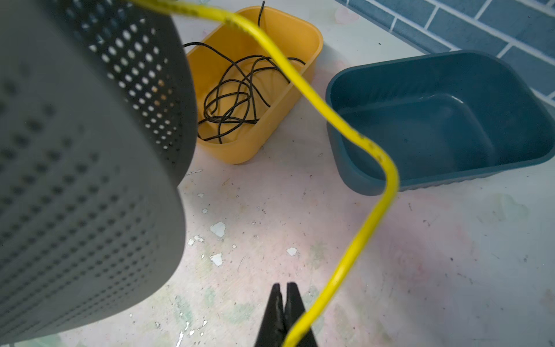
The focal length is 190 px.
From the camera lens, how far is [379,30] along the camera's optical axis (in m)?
0.386

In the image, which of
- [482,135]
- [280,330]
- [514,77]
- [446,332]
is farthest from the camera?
[482,135]

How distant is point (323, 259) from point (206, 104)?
29.3cm

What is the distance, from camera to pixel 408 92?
1.004 feet

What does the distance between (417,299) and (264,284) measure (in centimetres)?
17.5

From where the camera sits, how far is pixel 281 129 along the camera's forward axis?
31.2 centimetres

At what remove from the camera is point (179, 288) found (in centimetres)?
23.6

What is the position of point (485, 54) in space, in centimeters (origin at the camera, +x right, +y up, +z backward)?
(27.1, 15.9, -26.1)

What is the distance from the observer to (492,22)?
0.300 metres

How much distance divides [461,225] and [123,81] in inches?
13.72

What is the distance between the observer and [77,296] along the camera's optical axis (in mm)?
75

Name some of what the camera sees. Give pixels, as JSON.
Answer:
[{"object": "cable", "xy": [330, 120]}]

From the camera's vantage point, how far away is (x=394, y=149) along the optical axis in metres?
0.288

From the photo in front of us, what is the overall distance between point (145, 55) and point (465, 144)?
38.1 centimetres

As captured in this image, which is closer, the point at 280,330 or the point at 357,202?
the point at 280,330

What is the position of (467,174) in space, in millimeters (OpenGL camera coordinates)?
(191, 7, -202)

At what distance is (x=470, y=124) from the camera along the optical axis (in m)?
0.294

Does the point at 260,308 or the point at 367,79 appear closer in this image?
the point at 260,308
